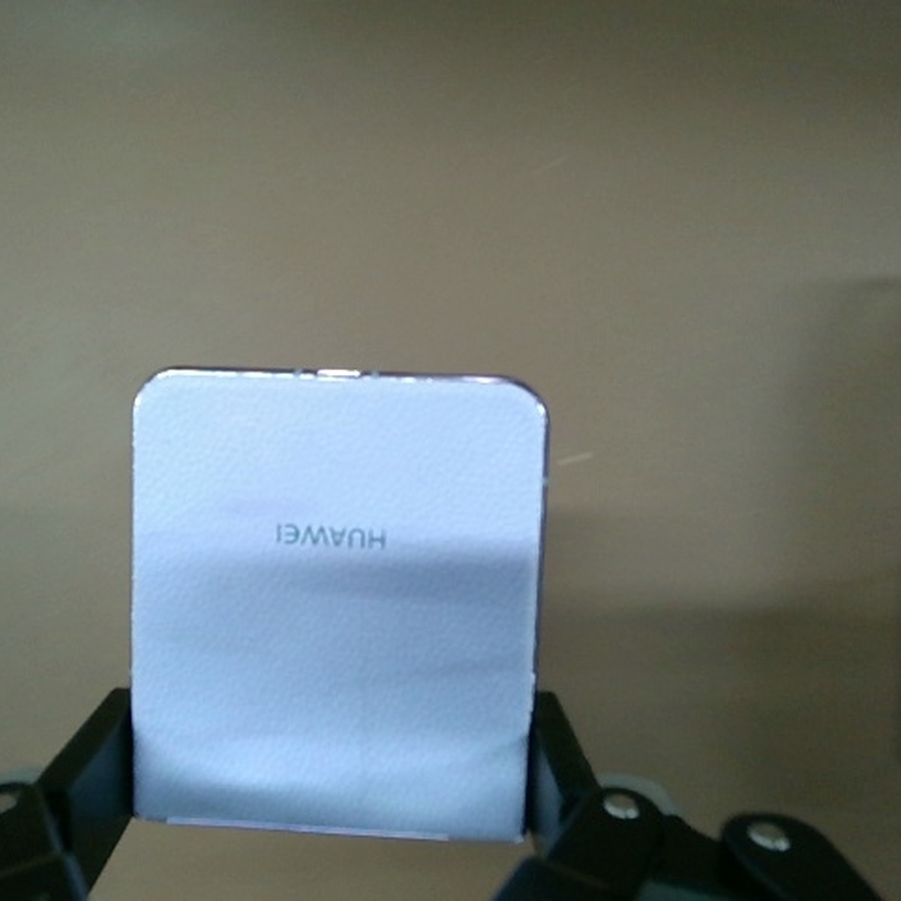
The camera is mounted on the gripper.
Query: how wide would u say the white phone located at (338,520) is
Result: About 7.3 cm across.
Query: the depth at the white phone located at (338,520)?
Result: It's about 13.0 cm away.
